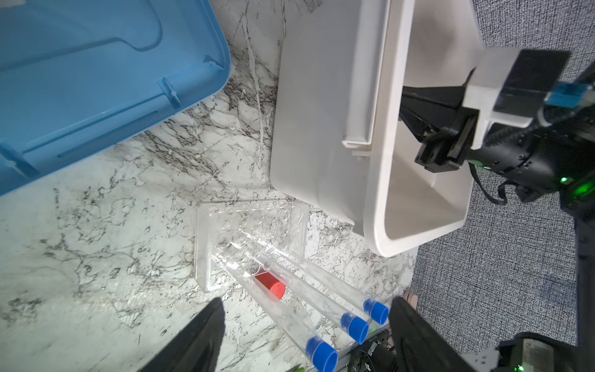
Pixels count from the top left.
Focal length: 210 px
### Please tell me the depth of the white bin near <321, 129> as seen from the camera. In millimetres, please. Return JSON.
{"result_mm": 189}

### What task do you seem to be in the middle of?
Handling or tipping a container

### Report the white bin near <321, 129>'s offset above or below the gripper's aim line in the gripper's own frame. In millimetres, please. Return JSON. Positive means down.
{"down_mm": -50}

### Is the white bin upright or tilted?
Tilted

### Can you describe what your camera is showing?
A black robotic gripper is at a tilted white bin over a marble-patterned surface, with clear blue-capped tubes, a clear plastic item, a small red object and a blue plastic lid or tray nearby.

